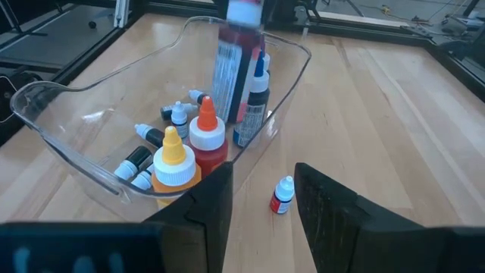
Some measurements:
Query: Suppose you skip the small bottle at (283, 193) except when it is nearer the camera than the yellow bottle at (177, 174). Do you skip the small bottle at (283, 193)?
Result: Yes
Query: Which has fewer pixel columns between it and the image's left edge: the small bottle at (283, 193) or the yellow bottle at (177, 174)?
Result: The yellow bottle
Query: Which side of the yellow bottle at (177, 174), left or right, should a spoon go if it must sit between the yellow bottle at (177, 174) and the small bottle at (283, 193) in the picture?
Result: Right
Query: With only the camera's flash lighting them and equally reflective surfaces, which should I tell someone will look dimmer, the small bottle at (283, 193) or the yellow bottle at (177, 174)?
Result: The small bottle
